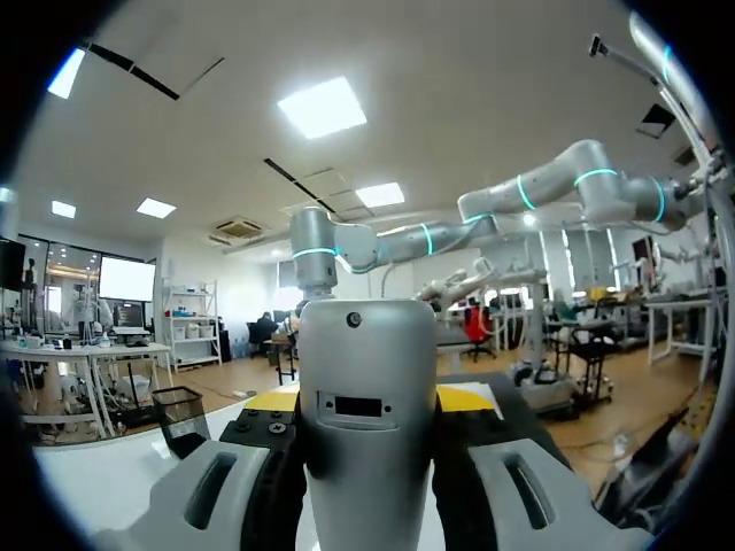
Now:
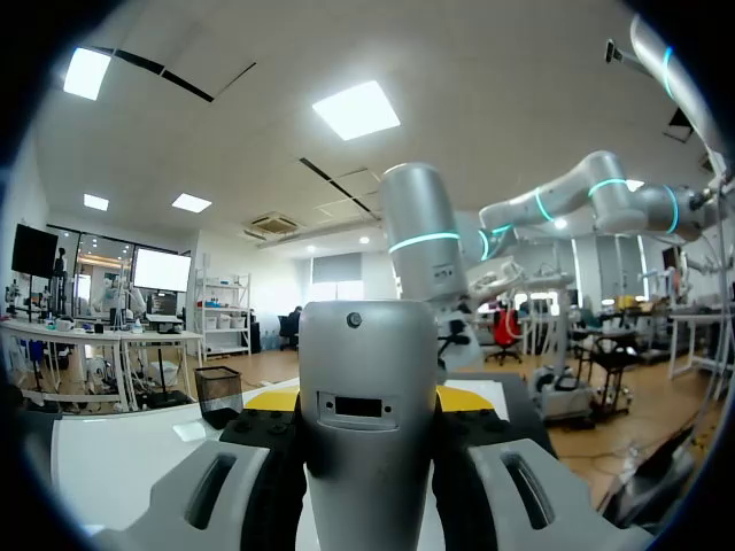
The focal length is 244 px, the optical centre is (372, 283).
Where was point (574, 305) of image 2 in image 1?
[546, 299]
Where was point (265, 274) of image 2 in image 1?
[232, 281]
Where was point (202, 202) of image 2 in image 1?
[167, 207]
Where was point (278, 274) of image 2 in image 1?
[244, 280]
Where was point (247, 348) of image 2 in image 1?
[217, 357]
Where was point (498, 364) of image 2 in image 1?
[473, 361]
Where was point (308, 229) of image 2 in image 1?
[273, 232]
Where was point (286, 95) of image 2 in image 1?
[253, 93]
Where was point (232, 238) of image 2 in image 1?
[197, 244]
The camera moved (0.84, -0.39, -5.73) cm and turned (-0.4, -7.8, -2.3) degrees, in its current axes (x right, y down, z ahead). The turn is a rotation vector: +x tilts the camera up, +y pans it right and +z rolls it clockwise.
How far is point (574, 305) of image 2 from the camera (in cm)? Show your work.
Match in image 1: (546, 299)
Lens distortion: too large to triangulate
Estimated depth ~ 415.4 cm
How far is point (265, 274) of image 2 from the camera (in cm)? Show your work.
Match in image 1: (232, 281)
Lens distortion: too large to triangulate
Estimated depth ~ 543.9 cm
